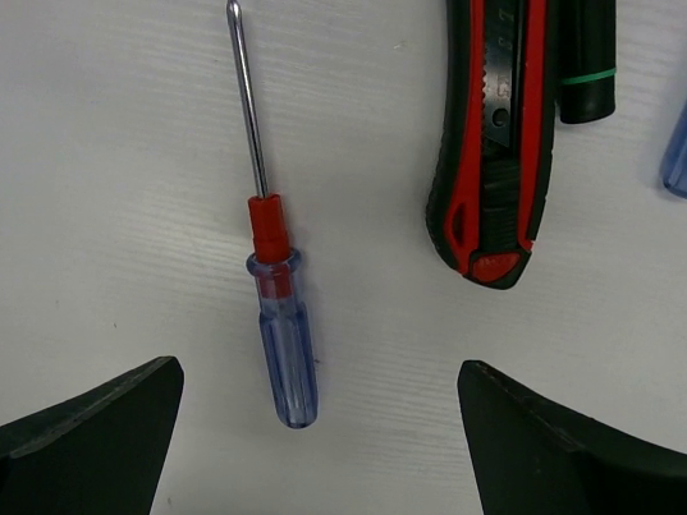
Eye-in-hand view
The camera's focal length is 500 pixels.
To place the blue-handled screwdriver at 280,325 at the red-and-black utility knife at 493,139, which direction across the image would it travel, left or right?
A. right B. left
Answer: A
From the blue-handled screwdriver at 280,325, is the red-and-black utility knife at 493,139 down or up in the frame?
A. down B. up
Answer: B
